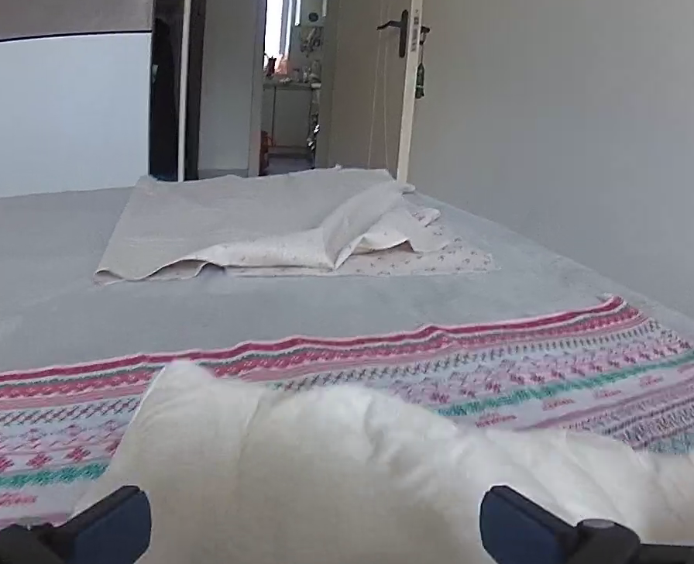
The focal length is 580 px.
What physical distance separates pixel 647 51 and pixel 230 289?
1.254m

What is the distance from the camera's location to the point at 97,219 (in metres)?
0.946

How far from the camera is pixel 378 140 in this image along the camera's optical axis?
2246mm

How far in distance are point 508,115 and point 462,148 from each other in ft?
0.768

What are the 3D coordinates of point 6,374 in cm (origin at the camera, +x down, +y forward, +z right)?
(7.2, 42.5, -29.0)

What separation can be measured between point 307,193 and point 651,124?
2.957 ft

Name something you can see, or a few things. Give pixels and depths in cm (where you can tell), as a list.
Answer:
- open doorway [296,43]: 450.8 cm
- rumpled pale beige sheet [265,221]

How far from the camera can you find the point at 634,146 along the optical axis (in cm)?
134.3

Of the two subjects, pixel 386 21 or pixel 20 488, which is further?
pixel 386 21

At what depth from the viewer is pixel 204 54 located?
3491 mm

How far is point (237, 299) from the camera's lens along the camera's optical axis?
0.628 m

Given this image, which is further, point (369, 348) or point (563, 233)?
point (563, 233)

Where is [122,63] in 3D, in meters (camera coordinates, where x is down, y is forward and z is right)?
(-0.774, 1.775, -0.750)

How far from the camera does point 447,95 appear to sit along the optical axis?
1.938 metres

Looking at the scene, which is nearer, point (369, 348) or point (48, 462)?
point (48, 462)

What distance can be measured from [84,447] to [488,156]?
168.4cm

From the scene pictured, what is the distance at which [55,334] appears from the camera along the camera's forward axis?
0.508 m

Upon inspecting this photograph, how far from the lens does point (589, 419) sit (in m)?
0.436
